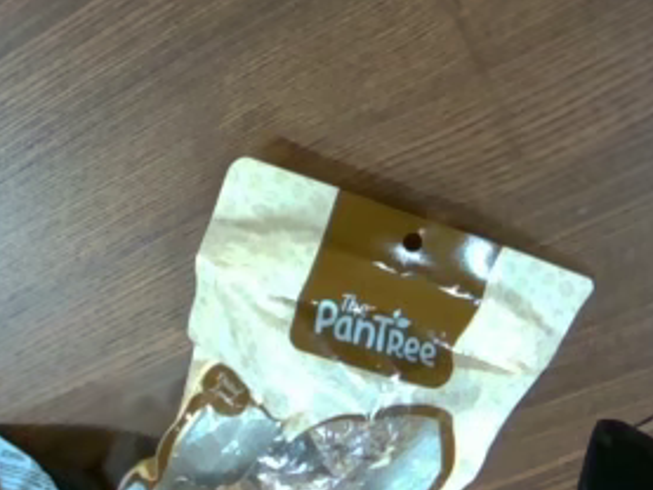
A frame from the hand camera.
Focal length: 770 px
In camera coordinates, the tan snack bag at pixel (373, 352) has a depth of 0.309 metres.
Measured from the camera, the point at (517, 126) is 0.311 metres away.
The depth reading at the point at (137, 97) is 0.306 metres.
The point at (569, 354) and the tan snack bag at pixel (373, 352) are 0.089 metres apart.
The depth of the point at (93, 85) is 0.305 metres.
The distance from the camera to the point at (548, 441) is 0.355 metres.
